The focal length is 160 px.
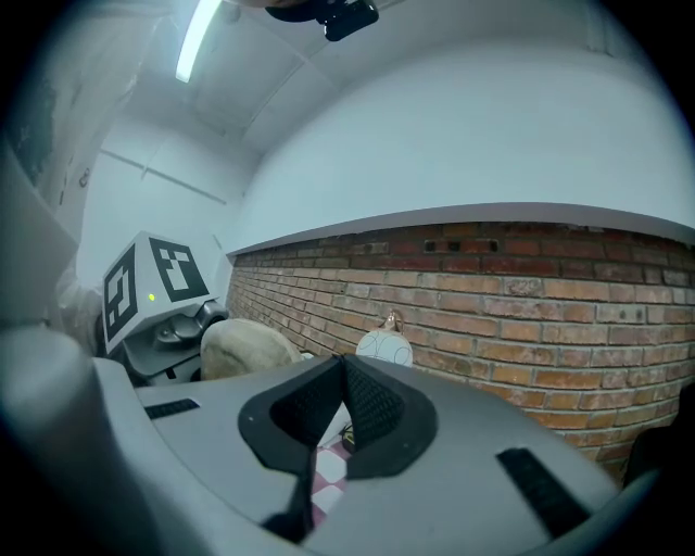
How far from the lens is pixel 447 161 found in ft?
1.249

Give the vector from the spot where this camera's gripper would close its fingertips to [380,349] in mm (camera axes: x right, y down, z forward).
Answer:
(72, 94, 205)

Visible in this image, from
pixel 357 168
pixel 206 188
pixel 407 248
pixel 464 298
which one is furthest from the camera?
pixel 206 188

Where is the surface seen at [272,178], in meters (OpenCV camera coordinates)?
(-0.756, -0.971, 1.397)

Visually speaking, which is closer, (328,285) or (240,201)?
(328,285)

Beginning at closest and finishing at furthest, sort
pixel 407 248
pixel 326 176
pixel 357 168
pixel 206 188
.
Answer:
pixel 407 248
pixel 357 168
pixel 326 176
pixel 206 188

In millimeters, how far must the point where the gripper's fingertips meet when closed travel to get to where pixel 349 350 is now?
546

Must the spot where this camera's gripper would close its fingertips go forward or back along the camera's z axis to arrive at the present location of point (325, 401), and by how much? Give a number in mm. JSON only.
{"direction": "back", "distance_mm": 20}

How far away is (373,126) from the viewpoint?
64.0cm

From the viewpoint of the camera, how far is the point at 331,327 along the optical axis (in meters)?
0.683

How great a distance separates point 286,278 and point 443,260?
0.885 m

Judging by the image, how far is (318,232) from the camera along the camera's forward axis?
0.748m

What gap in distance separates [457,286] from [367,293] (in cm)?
31.3

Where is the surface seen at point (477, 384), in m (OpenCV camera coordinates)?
(0.349, 0.294, 0.325)

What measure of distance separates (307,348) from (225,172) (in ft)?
8.497

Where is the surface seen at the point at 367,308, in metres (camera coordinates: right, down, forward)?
(0.072, 0.122, 0.600)

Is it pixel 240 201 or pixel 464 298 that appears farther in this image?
pixel 240 201

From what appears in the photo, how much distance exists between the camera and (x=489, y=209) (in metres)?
0.319

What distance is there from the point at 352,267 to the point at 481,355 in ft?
1.807

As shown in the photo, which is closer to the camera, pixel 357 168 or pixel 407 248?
pixel 407 248

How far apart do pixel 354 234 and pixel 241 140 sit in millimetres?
2762

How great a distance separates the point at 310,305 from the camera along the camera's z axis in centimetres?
80.3

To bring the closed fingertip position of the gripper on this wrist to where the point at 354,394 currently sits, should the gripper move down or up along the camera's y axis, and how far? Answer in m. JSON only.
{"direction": "down", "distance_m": 0.023}

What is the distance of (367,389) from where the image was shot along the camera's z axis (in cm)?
8.0

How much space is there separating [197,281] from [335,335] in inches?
23.81

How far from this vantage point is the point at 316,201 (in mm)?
749

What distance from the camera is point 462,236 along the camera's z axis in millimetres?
448
